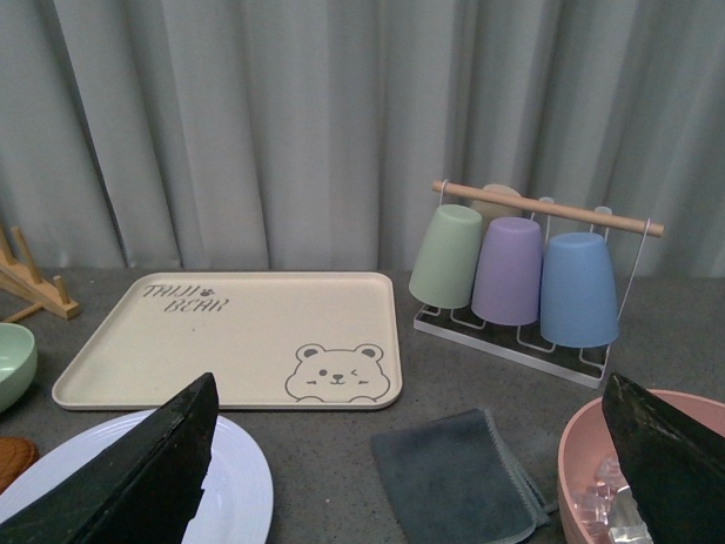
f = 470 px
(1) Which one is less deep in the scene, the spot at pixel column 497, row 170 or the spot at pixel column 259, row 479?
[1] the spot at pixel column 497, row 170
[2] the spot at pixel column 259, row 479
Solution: [2]
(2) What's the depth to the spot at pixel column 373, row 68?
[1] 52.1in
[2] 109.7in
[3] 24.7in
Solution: [3]
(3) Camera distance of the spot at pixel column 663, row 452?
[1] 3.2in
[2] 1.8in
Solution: [1]
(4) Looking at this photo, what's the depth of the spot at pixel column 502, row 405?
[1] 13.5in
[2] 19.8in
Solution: [2]
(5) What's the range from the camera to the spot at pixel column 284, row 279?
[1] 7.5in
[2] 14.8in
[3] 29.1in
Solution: [3]
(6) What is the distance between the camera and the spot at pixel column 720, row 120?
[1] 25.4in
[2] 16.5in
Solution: [1]
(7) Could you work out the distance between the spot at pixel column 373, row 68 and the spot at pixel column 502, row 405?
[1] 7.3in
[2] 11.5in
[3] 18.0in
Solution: [3]
